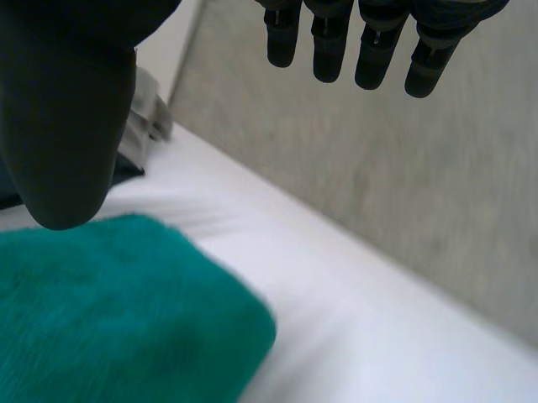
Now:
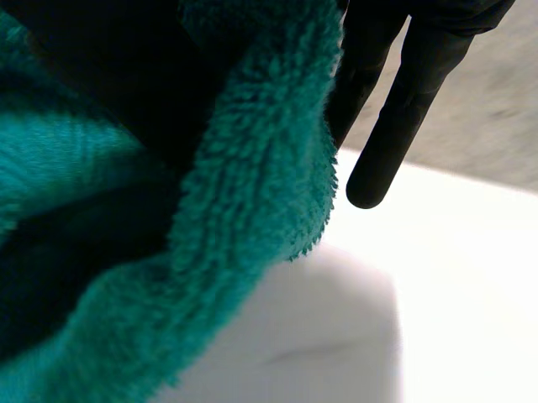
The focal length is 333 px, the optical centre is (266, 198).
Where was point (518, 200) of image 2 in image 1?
out of view
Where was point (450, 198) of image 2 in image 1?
[488, 382]
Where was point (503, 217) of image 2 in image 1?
out of view
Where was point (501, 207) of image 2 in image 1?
out of view
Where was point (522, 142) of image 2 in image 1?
out of view
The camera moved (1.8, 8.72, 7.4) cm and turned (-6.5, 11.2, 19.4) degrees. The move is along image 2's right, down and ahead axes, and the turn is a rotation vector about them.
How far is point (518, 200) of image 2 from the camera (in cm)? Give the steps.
Match in image 1: out of view, so can't triangulate
Estimated depth ≈ 45.6 cm
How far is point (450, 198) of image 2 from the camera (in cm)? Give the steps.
Match in image 1: (488, 382)
Lens distortion: small
Corrected for the turn = (488, 382) rotated by (6.5, -11.2, -19.4) degrees = (432, 259)
Shift in y = 259 - 198 = 61 px
Pixels from centre = 259 - 198 = 61 px
Depth = (focal length * move down - pixels from centre * move ahead) / shift = (333 * 8.72 - 61 * 7.4) / 61 = (2903.76 - 451.4) / 61 = 2452.36 / 61 = 40.2 cm
